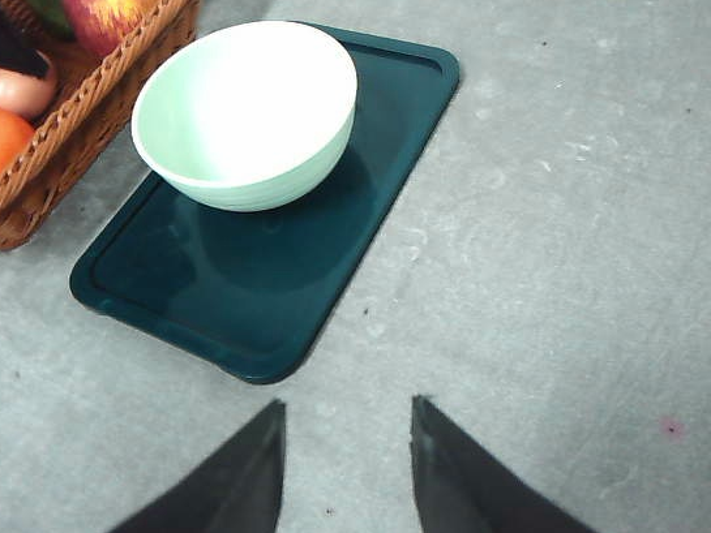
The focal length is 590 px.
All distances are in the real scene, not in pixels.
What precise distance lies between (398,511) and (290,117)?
248 mm

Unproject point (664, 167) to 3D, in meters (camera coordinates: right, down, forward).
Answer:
(0.181, -0.058, 0.351)

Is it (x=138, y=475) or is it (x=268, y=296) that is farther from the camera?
(x=268, y=296)

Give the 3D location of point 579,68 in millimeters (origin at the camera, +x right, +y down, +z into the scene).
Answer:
(151, -133, 403)

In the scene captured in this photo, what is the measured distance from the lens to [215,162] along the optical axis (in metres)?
0.378

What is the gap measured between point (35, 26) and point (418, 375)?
0.441 m

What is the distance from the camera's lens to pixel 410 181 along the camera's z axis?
37.3 cm

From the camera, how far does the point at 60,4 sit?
42.9 centimetres

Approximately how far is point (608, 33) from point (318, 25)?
0.210 metres

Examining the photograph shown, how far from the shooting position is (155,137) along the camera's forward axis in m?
0.348

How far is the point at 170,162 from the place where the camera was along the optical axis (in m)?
0.347

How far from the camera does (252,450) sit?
0.099 m

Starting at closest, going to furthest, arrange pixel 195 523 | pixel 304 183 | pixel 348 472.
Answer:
1. pixel 195 523
2. pixel 348 472
3. pixel 304 183

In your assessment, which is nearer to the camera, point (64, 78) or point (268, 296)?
point (268, 296)

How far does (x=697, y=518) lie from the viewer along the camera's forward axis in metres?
0.254

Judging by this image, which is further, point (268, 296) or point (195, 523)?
point (268, 296)

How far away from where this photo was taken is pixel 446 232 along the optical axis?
13.74 inches

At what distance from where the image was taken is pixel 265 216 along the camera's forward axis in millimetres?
370

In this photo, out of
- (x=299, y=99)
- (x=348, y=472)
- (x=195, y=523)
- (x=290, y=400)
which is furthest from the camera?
(x=299, y=99)

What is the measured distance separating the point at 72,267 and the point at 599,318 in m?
0.314

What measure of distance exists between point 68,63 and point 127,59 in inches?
5.04

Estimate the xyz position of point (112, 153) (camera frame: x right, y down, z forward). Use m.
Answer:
(-0.174, -0.082, 0.424)

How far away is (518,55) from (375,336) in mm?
234
